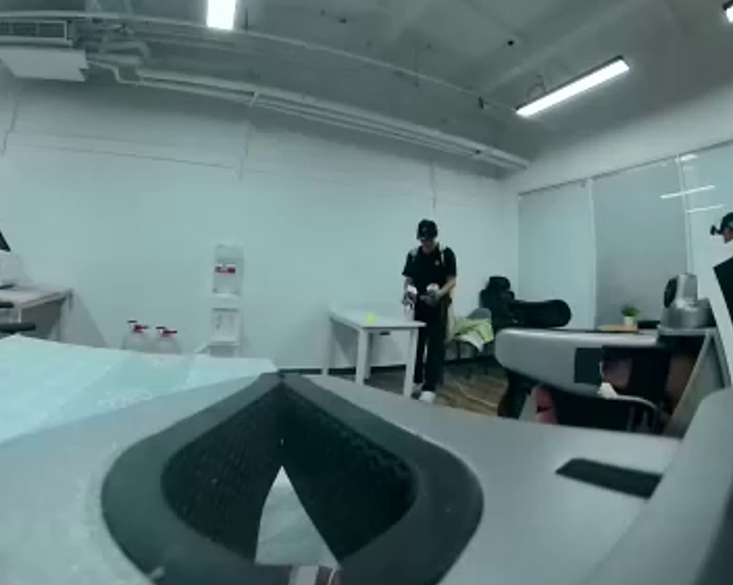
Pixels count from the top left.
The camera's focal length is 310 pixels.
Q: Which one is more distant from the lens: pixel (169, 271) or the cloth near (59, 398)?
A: Pixel (169, 271)
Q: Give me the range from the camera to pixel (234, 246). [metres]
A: 2.667 m
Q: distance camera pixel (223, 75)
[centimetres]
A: 236.8 cm
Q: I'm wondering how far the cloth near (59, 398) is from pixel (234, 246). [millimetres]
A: 2254 mm
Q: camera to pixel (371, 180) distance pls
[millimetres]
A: 3490 mm
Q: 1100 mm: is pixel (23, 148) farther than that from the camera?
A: Yes
